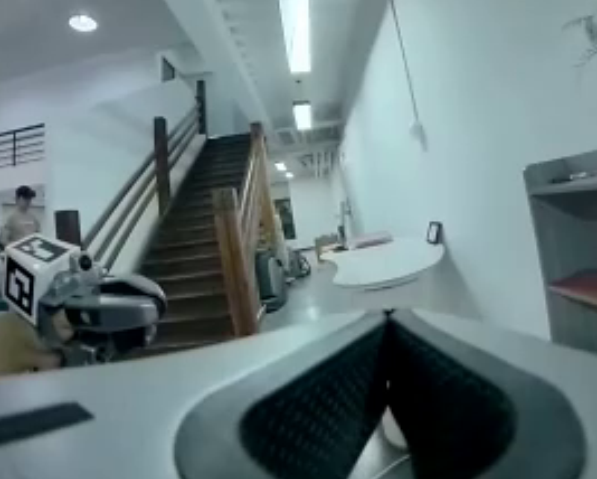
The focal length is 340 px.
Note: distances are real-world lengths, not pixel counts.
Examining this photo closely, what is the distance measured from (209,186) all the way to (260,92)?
5.240 ft

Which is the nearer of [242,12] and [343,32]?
[242,12]

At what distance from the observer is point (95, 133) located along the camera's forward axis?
3450mm

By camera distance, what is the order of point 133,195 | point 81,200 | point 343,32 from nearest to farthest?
point 343,32
point 81,200
point 133,195

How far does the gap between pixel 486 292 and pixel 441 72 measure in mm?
902

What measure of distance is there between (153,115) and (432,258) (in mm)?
4589

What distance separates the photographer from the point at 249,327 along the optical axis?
2.72 m

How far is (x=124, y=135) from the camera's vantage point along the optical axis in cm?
395.7

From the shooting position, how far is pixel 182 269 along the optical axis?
12.121 feet

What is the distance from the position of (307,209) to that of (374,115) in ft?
8.20

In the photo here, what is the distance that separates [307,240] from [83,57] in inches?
142.88

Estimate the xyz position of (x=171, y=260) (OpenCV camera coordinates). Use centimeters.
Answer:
(-138.7, 25.9, 381.7)

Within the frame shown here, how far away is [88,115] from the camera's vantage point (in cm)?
332.9

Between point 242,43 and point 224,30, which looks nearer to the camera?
point 224,30

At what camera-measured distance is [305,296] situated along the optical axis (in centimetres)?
433.9

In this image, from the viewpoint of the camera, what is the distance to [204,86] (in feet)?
18.85

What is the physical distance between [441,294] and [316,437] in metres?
1.84

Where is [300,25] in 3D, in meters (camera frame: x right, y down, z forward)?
(-0.043, -1.365, 1.919)

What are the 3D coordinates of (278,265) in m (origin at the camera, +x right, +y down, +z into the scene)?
(-0.242, 0.309, 4.221)

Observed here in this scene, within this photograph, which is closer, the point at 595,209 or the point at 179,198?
the point at 595,209

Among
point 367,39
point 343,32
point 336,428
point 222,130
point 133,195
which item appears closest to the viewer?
point 336,428

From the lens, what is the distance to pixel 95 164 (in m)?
3.46

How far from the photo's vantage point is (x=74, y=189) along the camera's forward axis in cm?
315.1
